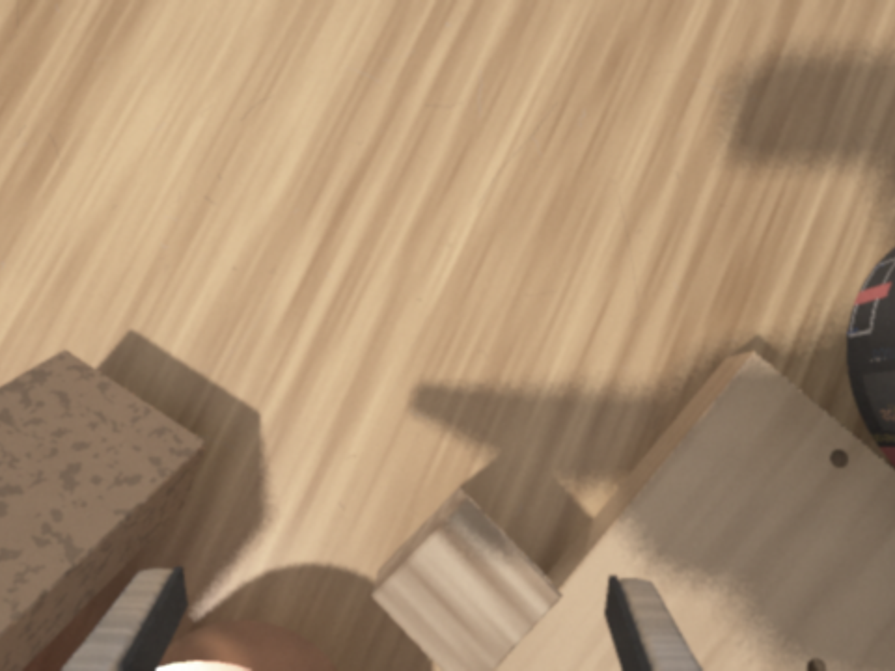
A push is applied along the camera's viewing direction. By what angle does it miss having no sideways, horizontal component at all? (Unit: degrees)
8
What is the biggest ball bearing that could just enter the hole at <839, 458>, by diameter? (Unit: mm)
5
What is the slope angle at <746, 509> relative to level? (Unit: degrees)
0
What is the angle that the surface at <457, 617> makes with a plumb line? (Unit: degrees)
90
